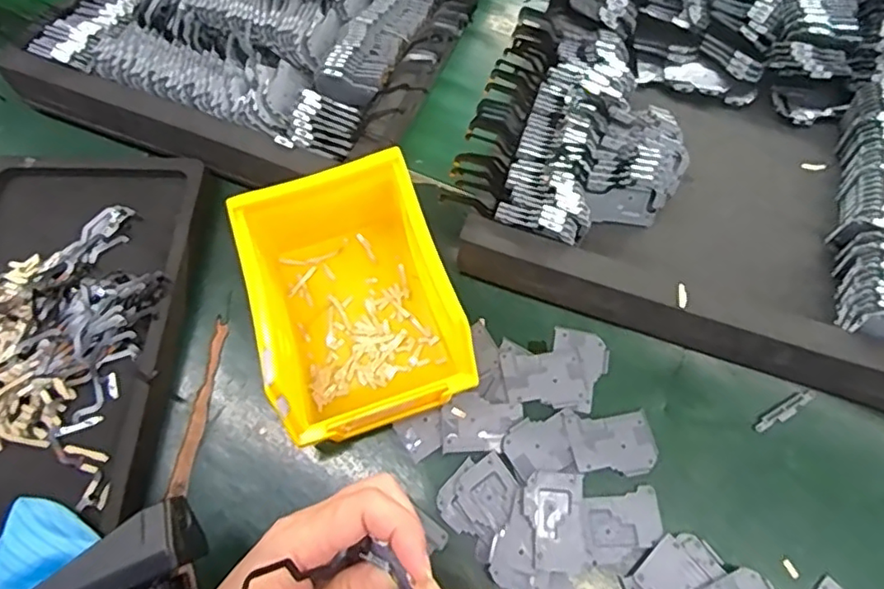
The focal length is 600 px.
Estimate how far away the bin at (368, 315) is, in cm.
34.5
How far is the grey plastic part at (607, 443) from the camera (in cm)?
34.0
